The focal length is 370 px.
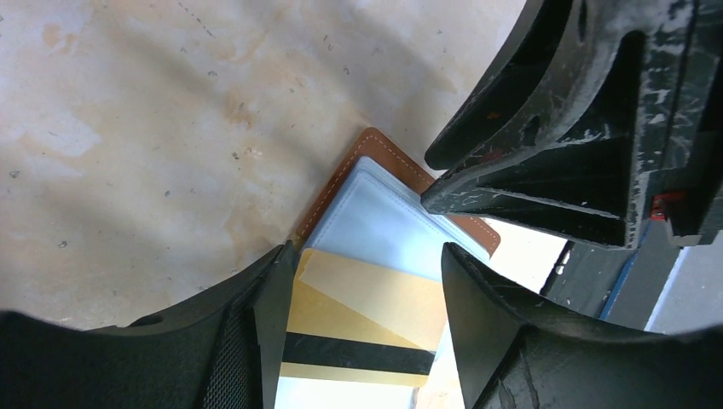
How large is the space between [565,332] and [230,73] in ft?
0.452

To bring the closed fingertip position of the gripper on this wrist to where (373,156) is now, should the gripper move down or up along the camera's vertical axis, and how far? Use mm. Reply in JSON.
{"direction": "up", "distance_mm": 41}

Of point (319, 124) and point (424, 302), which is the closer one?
point (319, 124)

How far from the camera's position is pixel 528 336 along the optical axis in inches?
2.69

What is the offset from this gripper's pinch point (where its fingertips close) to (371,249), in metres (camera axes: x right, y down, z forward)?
(0.002, 0.000, 0.015)

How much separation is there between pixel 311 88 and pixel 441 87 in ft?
0.223

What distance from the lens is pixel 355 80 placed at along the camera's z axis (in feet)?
0.539

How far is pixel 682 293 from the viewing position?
1.021 feet

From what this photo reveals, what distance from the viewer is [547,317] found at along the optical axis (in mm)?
76

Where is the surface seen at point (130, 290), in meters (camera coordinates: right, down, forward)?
(-0.088, 0.032, 0.135)

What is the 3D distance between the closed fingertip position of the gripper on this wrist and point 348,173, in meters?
0.037

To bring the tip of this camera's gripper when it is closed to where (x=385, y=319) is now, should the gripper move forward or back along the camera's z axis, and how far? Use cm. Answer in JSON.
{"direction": "forward", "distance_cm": 2.1}

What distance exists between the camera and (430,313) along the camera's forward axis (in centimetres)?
18.2

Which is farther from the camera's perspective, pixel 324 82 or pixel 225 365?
pixel 324 82

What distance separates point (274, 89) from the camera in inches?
5.87

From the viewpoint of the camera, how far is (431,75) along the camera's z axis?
7.14 inches

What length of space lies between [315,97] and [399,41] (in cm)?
5.0

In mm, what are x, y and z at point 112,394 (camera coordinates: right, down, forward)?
(-34, 25, 49)

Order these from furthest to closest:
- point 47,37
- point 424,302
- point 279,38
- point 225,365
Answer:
point 424,302
point 279,38
point 47,37
point 225,365

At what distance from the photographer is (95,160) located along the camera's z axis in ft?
0.411

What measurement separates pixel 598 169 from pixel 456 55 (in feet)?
0.329

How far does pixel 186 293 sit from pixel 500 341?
11.8cm

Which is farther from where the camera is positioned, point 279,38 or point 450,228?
point 450,228

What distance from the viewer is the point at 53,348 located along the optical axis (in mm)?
40

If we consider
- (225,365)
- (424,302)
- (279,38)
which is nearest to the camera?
(225,365)

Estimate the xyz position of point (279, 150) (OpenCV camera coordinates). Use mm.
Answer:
(-37, -23, 153)

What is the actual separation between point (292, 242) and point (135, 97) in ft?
0.261
